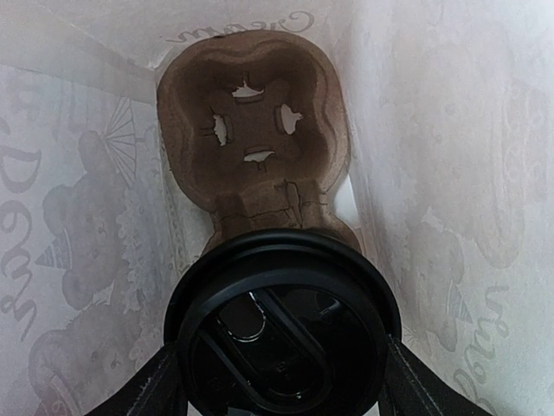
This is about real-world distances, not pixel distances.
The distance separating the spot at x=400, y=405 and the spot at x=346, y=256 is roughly 0.054 meters.
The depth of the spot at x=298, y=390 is 0.083 meters.
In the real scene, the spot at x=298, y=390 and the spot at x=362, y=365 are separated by 0.022 meters, point to point.
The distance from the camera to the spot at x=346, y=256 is 0.091 meters.
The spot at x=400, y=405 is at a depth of 0.074 meters.
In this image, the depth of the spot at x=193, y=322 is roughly 0.079 meters.
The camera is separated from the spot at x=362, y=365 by 0.082 meters.
